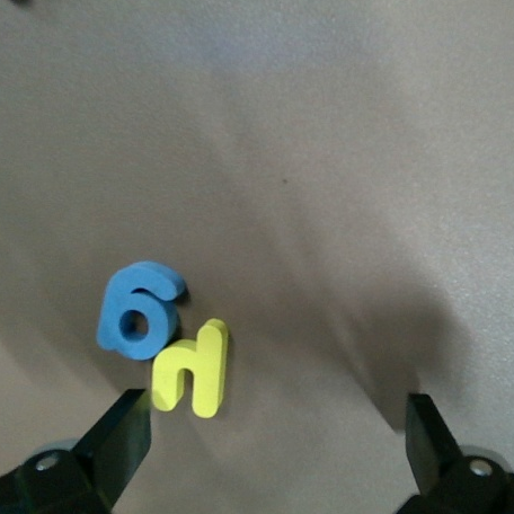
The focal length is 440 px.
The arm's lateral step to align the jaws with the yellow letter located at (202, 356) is 2.3 centimeters to the left.
